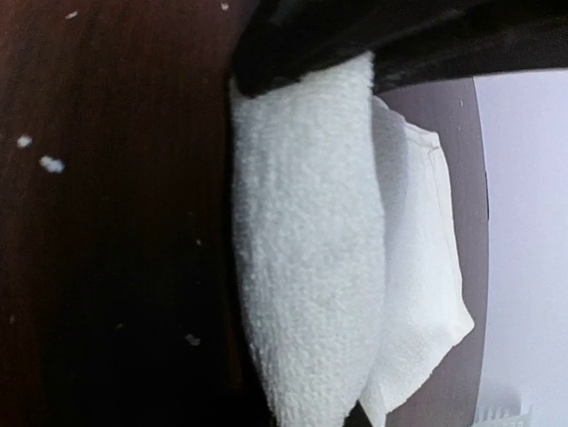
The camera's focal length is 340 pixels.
direct distance the point at (497, 217)–the point at (251, 193) (centimetres):
55
camera-to-point at (478, 402) distance (centimetres):
49
the point at (251, 193) z distance from camera (centimetres):
7
depth to the point at (359, 356) (centimetres):
7
depth of the point at (497, 217) (centimetres):
48
the point at (359, 356) to the point at (221, 321) dist (centimetres):
4
sensor-to-point at (488, 64) distance (centimetres):
6
the point at (221, 321) distance to camera (centimetres):
8
